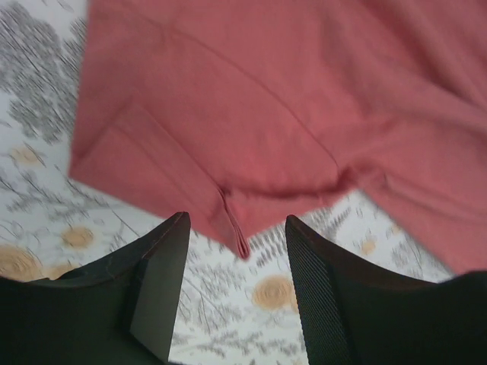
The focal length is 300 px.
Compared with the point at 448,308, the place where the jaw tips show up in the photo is higher.
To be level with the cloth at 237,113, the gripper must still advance 3.3 inches.
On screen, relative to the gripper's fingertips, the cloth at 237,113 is higher.
